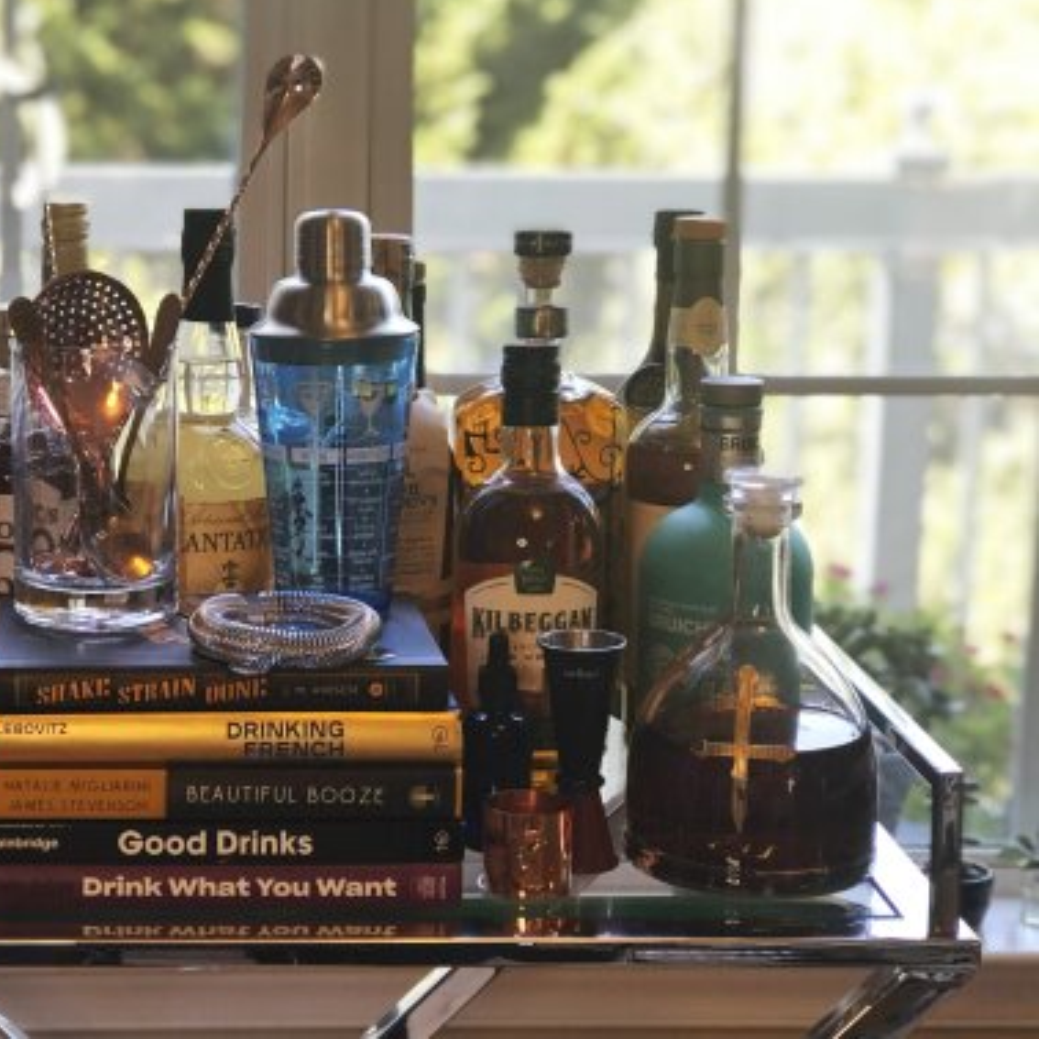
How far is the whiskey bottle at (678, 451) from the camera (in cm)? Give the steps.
Endpoints: (716, 216), (629, 634)
Physical span ≈ 23.2 cm
Span in the image = √((716 - 629)² + (634 - 216)²) = 427 px
Focal length ≈ 2300 px
Depth = focal length · physical span / span in the image = 2300 · 23.2 / 427 = 125.0 cm
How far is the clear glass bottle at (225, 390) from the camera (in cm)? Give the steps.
Endpoints: (217, 208), (225, 592)
Physical span ≈ 20.4 cm
Span in the image = √((225 - 217)² + (592 - 208)²) = 384 px
Depth = focal length · physical span / span in the image = 2300 · 20.4 / 384 = 122.2 cm
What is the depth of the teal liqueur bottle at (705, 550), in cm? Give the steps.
Endpoints: (756, 379), (631, 723)
Physical span ≈ 18.9 cm
Span in the image = √((756 - 631)² + (723 - 379)²) = 366 px
Depth = focal length · physical span / span in the image = 2300 · 18.9 / 366 = 118.8 cm
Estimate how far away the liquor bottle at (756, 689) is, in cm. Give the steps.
Endpoints: (748, 472), (745, 895)
Physical span ≈ 19.9 cm
Span in the image = √((748 - 745)² + (895 - 472)²) = 423 px
Depth = focal length · physical span / span in the image = 2300 · 19.9 / 423 = 108.2 cm
